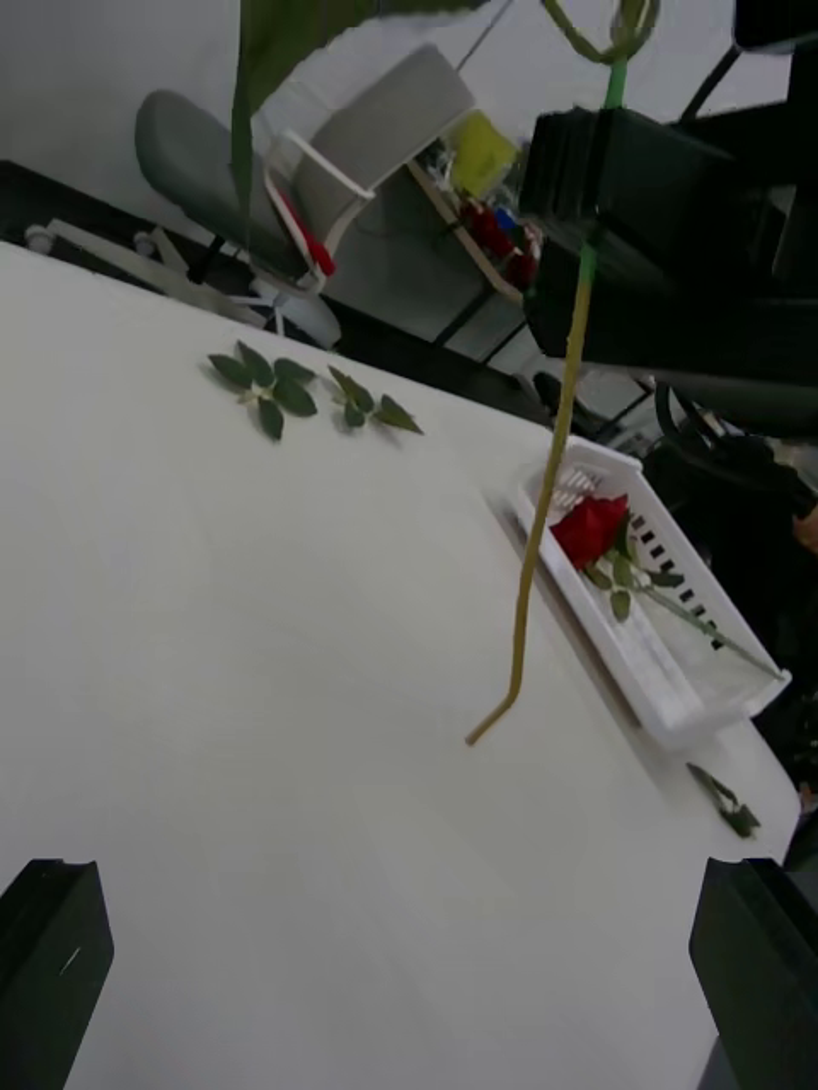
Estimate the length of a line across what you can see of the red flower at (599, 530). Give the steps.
Actual size ~ 6.6 cm
Opposite edges: (578, 506), (613, 546)
Size in the image = sqrt((613 - 578)**2 + (546 - 506)**2) = 53 px
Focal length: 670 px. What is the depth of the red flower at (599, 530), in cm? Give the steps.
Depth = focal length * actual size / size in the image = 670 * 6.6 / 53 = 83.4 cm
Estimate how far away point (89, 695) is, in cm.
32.8
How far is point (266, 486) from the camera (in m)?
0.529
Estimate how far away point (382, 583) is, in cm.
56.1
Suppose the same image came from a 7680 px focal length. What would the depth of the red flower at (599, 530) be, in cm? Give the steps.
Depth = focal length * actual size / size in the image = 7680 * 6.6 / 53 = 956.4 cm
